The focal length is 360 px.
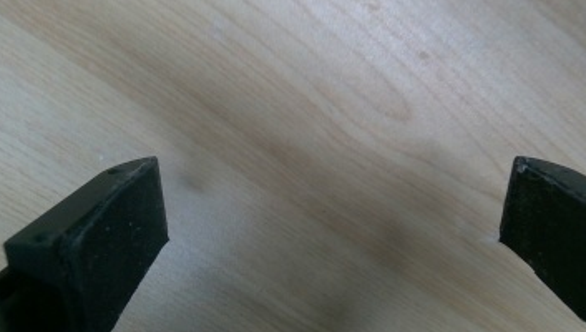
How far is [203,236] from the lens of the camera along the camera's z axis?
117mm

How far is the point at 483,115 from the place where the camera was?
0.354 feet

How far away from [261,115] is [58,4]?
63mm

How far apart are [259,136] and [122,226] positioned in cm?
4.8

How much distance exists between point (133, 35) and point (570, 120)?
134 mm

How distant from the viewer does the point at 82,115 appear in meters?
0.108

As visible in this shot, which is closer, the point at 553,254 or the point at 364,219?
the point at 553,254

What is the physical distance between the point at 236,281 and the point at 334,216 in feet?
0.128

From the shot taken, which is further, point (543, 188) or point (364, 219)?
point (364, 219)

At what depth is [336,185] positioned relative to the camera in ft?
0.370

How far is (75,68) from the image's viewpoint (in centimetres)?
10.5

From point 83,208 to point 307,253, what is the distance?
0.070 meters

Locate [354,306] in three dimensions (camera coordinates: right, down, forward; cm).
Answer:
(2.1, 4.8, 12.2)

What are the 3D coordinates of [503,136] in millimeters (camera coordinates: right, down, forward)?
(66, -9, 109)

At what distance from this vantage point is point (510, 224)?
8.2 cm

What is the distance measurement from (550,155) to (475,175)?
0.082 feet

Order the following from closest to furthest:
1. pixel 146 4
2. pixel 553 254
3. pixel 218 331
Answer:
pixel 553 254 → pixel 146 4 → pixel 218 331

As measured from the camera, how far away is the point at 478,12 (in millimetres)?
101

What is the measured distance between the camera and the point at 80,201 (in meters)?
0.067

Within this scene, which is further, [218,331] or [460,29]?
[218,331]

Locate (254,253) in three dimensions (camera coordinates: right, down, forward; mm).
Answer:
(-12, 28, 118)

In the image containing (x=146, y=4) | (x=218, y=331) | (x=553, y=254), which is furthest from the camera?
(x=218, y=331)

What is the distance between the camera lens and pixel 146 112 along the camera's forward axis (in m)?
0.107
